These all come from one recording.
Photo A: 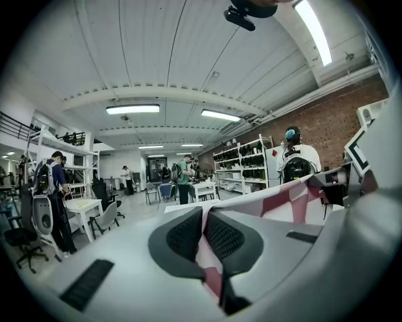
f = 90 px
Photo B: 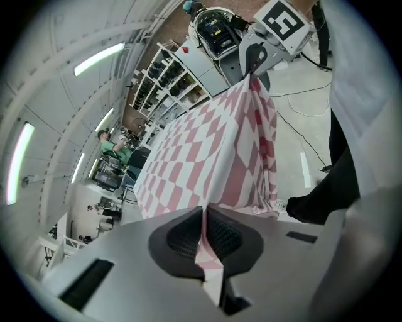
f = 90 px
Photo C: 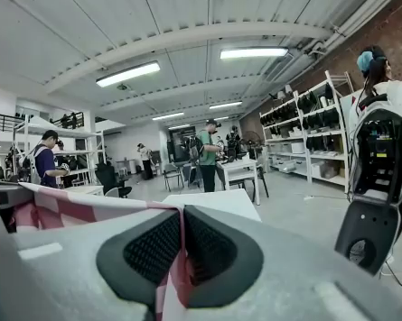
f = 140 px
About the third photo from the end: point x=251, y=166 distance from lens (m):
3.05
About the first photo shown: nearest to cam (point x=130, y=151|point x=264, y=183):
point x=264, y=183
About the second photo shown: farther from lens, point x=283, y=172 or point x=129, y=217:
point x=129, y=217
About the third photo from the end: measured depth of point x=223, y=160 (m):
4.33
